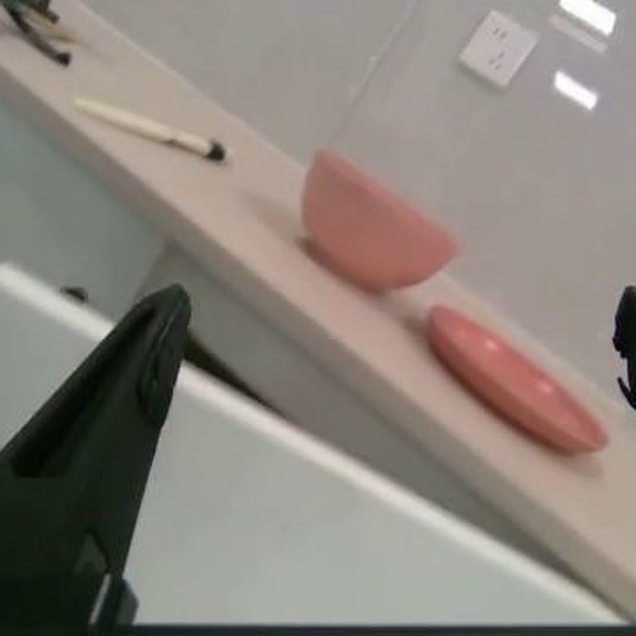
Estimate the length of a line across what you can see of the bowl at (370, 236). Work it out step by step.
Actual size: about 12.7 cm
Edges: (302, 192), (432, 277)
Size in pixels = sqrt((432 - 302)^2 + (277 - 192)^2) = 155 px
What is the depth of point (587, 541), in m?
0.285
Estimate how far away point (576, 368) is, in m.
0.848
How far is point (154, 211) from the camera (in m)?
0.346
